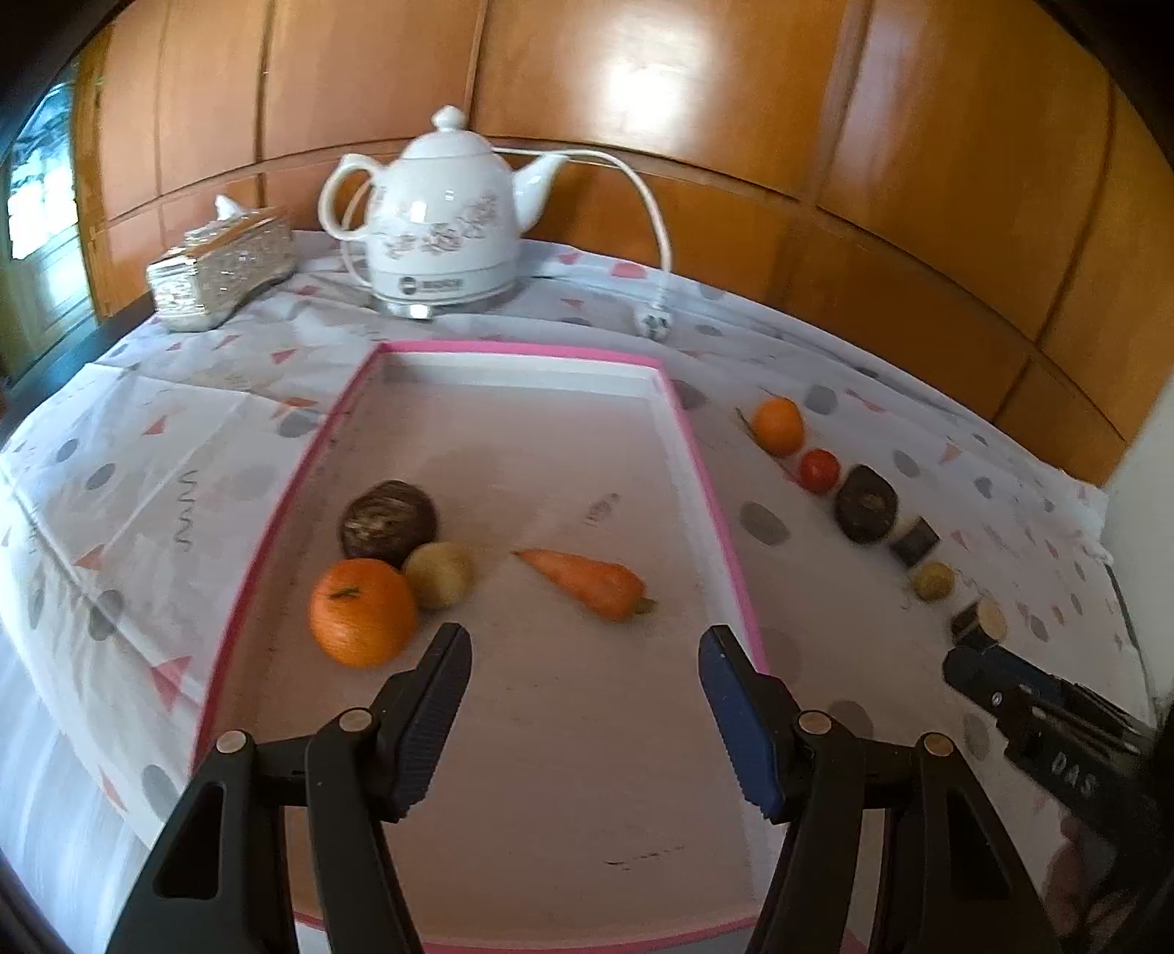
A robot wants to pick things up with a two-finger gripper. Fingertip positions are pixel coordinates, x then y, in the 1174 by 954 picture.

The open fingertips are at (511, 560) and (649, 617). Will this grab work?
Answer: No

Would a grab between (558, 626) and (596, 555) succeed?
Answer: Yes

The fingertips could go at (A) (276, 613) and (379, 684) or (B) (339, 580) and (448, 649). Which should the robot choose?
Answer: B

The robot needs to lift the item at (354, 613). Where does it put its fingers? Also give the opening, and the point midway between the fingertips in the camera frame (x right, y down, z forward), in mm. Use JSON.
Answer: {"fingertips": [[306, 669], [440, 596]], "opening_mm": 61, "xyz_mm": [-77, 45, 149]}

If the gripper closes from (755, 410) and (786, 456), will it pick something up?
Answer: Yes

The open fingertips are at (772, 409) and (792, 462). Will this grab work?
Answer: Yes

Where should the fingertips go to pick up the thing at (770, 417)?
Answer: [[750, 412], [795, 456]]

